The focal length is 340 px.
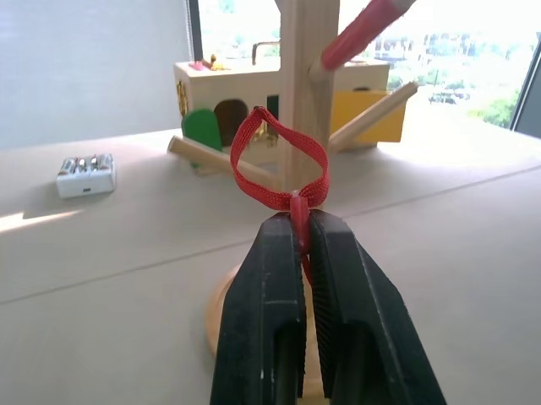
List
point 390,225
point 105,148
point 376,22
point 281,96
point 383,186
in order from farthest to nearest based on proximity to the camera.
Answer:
point 105,148, point 383,186, point 390,225, point 281,96, point 376,22

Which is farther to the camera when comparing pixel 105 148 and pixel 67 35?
pixel 67 35

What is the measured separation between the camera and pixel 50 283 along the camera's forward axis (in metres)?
0.271

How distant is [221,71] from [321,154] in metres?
0.372

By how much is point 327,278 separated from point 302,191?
4.5cm

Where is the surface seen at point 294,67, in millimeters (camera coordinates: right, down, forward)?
(10, -61, 148)

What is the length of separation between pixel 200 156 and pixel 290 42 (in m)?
0.073

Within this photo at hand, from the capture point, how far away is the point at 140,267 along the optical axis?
0.291 m

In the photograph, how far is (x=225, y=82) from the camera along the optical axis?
0.440 metres

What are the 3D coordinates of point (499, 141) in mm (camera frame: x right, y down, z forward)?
(415, -113, 599)

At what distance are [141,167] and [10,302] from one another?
0.887 feet

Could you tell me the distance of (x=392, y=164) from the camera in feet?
1.662

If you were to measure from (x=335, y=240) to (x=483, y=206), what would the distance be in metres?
0.393

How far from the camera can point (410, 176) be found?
0.466 meters

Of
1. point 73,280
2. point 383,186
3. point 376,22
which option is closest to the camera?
point 376,22

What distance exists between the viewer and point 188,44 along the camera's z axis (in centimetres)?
85.7

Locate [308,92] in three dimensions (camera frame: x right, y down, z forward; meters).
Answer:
(0.018, -0.052, 0.155)

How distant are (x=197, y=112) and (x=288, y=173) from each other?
11.41 inches

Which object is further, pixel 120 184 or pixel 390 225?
pixel 120 184

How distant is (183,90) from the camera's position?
0.460m

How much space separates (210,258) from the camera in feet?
0.984

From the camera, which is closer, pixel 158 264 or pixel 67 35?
pixel 158 264

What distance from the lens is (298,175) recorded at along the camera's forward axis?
0.579 feet
